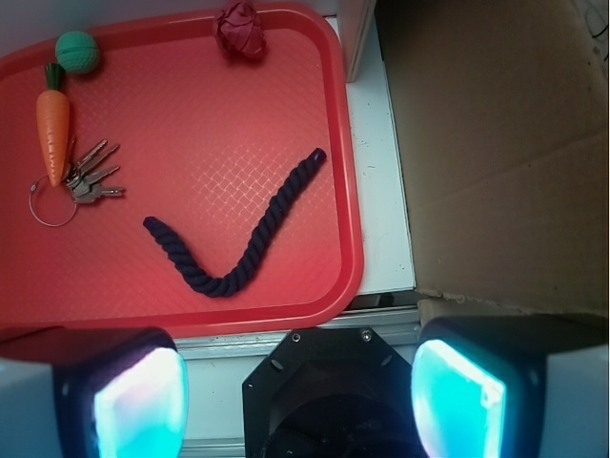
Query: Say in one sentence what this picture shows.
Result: The picture shows a gripper's view of a tray with a few small objects on it, next to some cardboard.
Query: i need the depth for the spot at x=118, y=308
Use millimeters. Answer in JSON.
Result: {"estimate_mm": 293}
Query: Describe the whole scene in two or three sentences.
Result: A red tray on a white surface holds several small items, including a toy carrot, a bunch of keys on a ring, a ball, a crumpled object and a short piece of twisted rope. Brown cardboard stands to the right of the tray. Two glowing gripper fingers and a black mount show at the bottom of the view.
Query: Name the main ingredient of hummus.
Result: Chickpeas
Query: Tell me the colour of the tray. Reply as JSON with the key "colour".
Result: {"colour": "red"}
